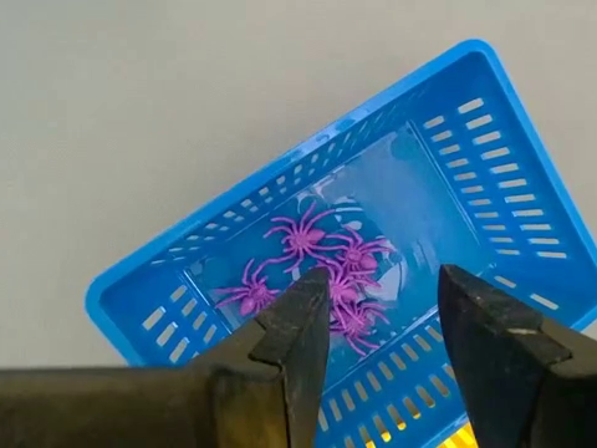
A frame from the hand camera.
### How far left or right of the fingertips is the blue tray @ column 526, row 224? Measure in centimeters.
Right: 6.7 centimetres

